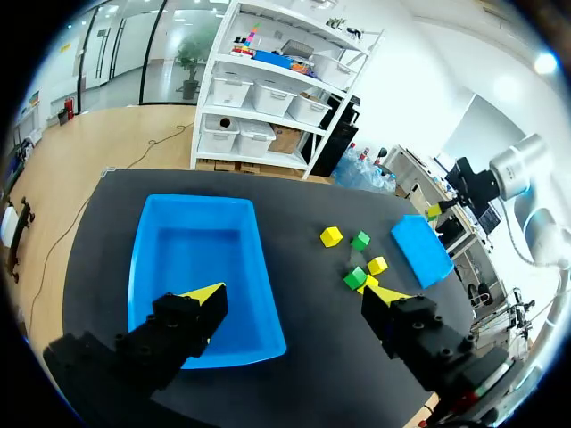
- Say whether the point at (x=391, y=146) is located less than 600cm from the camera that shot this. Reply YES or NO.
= YES.
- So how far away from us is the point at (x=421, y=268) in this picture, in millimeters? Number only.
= 433
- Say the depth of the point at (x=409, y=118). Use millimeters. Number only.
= 2143
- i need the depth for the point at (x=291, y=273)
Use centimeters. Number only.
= 32
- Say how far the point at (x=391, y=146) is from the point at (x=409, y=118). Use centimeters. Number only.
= 57
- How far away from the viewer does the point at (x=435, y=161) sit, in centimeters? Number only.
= 282
